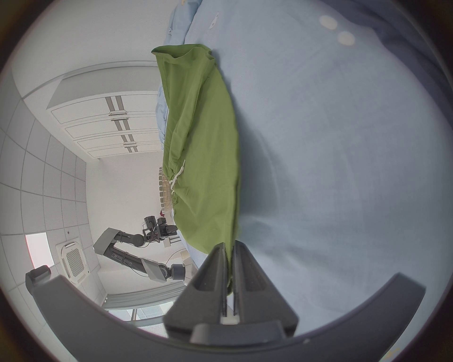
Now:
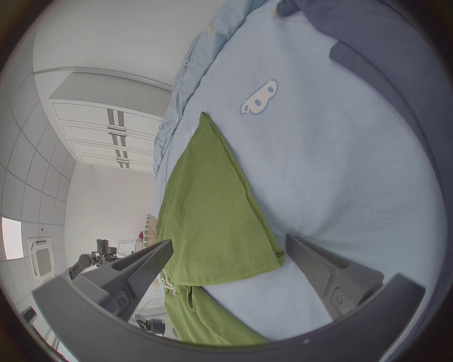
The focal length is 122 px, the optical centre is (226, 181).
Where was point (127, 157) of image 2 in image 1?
[134, 140]
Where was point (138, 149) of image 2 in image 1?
[143, 128]
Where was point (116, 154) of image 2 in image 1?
[123, 140]
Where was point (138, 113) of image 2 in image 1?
[136, 93]
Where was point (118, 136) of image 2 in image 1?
[121, 120]
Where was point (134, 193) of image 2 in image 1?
[148, 175]
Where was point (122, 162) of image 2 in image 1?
[130, 147]
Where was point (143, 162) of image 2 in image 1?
[150, 141]
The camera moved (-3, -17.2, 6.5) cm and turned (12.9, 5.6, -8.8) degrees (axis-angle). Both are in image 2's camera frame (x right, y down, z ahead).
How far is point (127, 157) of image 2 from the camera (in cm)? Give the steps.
In image 1: (134, 140)
Lens distortion: too large to triangulate
Depth by eye ≈ 163.6 cm
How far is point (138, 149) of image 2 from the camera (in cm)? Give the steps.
In image 1: (143, 128)
Lens distortion: too large to triangulate
Depth by eye ≈ 150.7 cm
